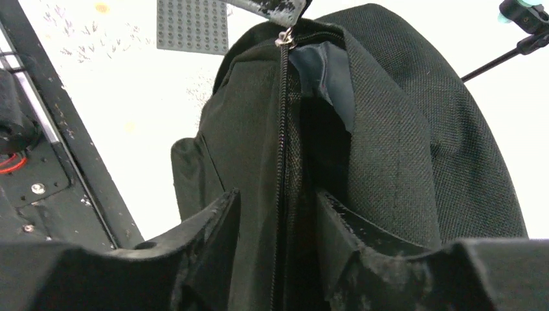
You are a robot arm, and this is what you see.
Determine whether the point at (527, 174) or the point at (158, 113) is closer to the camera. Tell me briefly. Should be the point at (158, 113).
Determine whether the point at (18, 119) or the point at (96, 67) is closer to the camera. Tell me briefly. Should be the point at (18, 119).
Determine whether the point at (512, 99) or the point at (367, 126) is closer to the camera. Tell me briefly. Should be the point at (367, 126).
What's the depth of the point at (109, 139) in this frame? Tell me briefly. 44.0 cm from the camera.
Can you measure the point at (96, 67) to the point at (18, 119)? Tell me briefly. About 17.5 cm, straight-line.
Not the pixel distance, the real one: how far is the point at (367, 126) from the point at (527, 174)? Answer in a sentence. It's about 69.7 cm.
